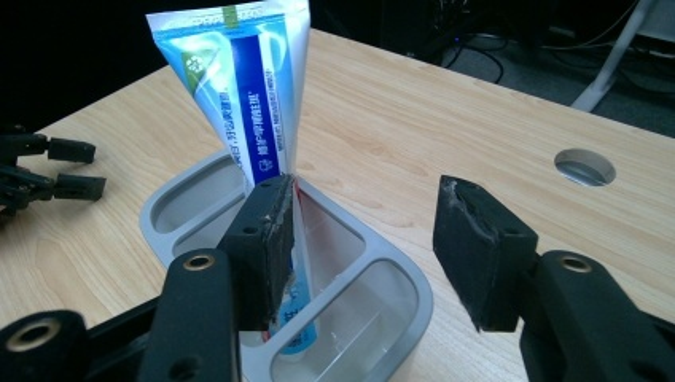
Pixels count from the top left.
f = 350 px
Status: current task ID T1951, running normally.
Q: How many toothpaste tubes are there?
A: There is one toothpaste tube.
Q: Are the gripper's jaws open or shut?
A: They are open.
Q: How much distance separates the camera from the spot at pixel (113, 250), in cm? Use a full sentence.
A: The spot at pixel (113, 250) sits 31 cm from the camera.
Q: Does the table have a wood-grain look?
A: Yes, it does.
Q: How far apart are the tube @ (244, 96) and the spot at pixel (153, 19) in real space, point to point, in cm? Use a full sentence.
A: The estimated distance from the spot at pixel (153, 19) to the tube @ (244, 96) is 4 cm.
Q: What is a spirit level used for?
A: A spirit level is used to check whether a surface is level or plumb.
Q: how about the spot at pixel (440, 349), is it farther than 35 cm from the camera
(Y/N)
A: N.
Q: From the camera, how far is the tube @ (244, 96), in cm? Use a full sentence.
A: The image puts the tube @ (244, 96) at a depth of 13 cm.
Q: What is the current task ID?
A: The current task ID is T1951.
